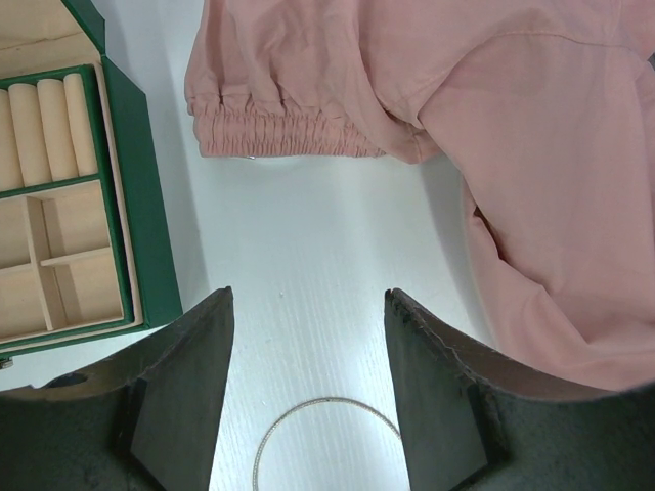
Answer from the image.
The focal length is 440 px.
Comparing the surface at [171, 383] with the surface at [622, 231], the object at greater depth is the surface at [622, 231].
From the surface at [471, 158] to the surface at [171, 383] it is 0.193 metres.
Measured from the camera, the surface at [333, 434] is 0.305 metres away.
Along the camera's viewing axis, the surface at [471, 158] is 0.230 metres out.
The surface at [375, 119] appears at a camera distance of 0.240 metres.
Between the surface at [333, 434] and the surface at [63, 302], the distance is 0.195 metres.
